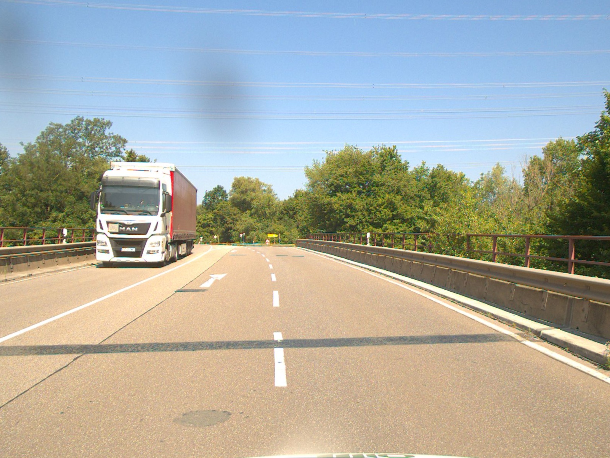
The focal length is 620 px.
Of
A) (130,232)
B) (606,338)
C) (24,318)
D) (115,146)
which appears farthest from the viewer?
(115,146)

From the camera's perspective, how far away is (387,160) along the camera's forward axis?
65.8 metres

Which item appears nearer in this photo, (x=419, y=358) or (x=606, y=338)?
(x=419, y=358)

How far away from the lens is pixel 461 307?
38.7ft

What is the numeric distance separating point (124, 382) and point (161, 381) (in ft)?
1.18

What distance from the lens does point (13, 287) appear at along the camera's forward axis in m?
15.7

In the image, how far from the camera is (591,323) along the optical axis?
8192 millimetres

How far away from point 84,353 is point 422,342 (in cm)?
430

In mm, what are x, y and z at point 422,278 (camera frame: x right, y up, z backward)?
(3350, -1356, -17439)

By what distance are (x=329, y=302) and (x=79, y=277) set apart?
963 cm

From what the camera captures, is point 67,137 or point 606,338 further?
point 67,137

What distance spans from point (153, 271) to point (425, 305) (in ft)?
39.6

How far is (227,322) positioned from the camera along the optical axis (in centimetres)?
986

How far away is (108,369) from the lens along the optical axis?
22.2ft

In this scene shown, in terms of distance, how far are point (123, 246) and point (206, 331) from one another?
15964 mm

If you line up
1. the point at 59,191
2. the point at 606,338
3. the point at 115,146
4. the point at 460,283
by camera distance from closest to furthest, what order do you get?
the point at 606,338 < the point at 460,283 < the point at 59,191 < the point at 115,146

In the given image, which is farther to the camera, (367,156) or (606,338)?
(367,156)

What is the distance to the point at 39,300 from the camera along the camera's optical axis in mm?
12817

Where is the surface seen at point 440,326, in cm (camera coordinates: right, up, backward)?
(213, -146, -960)

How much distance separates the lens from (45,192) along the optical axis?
57.9m

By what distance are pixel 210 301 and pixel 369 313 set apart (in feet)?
11.8

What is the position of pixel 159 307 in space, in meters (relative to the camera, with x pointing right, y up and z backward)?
(-2.74, -1.42, -11.76)

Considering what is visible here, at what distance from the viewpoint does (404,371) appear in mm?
6584
